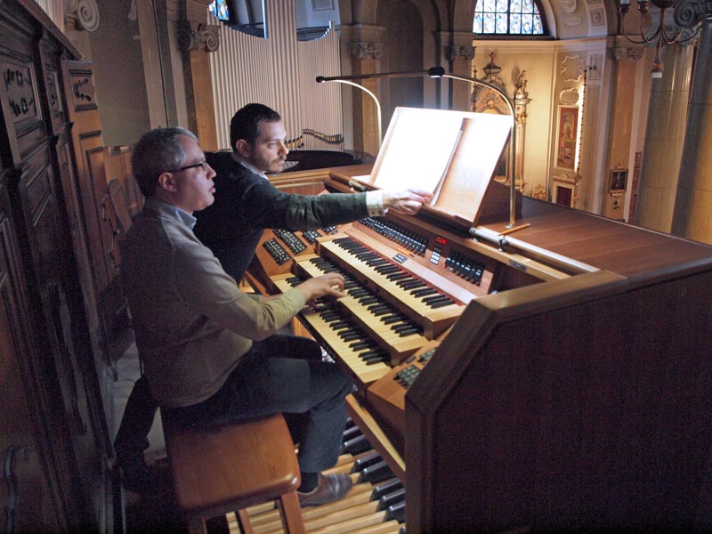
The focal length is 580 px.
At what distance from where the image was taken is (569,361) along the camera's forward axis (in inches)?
65.7

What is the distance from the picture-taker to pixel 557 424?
5.70 ft

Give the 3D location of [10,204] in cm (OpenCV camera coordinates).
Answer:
(-84, -15, 142)

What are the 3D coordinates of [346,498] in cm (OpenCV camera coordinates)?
(-4, 100, 252)

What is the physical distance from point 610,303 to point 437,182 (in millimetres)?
1028

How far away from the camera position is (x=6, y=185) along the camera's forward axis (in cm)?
138

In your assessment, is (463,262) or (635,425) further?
(463,262)

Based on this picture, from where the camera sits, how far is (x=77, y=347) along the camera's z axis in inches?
94.4

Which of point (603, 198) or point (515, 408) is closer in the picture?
point (515, 408)

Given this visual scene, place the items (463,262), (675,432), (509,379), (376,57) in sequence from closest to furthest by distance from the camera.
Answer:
(509,379) < (675,432) < (463,262) < (376,57)

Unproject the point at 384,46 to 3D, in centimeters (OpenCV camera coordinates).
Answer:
(46, -353, 937)

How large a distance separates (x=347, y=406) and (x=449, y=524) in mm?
967

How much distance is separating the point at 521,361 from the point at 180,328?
3.40ft

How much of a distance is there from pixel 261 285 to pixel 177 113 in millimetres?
3214

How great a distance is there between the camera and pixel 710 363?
1.90 metres

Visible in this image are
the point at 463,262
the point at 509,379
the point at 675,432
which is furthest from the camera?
the point at 463,262

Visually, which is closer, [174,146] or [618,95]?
[174,146]

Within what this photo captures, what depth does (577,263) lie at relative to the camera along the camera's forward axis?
1854mm

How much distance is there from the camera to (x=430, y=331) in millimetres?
2203

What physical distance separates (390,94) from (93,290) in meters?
7.29

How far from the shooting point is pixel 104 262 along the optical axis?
3.66 metres

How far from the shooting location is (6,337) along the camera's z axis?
4.04ft

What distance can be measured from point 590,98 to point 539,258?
1103 centimetres
